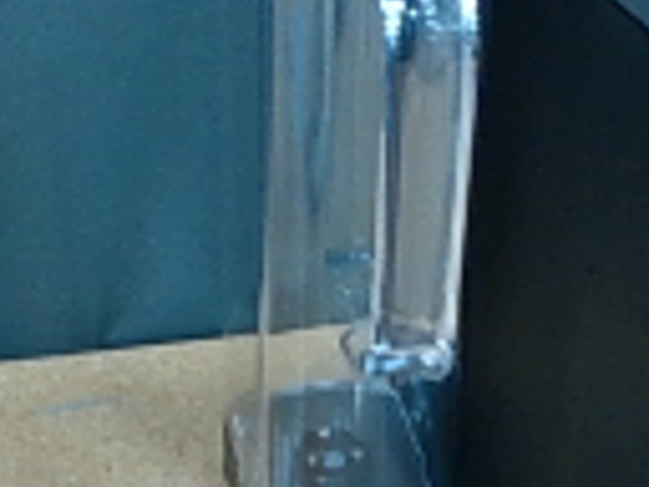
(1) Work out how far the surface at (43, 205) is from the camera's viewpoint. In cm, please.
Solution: 73.3 centimeters
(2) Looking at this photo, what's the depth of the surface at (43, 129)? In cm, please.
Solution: 71.7 centimeters
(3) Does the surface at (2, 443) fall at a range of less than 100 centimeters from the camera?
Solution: yes
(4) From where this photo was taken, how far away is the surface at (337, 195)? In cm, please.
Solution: 49.0 centimeters
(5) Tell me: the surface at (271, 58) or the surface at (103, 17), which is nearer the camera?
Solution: the surface at (271, 58)
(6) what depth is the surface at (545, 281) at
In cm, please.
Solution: 49.1 centimeters
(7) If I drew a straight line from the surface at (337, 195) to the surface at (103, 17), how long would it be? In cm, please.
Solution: 25.1 centimeters
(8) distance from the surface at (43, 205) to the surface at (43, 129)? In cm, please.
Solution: 3.8 centimeters
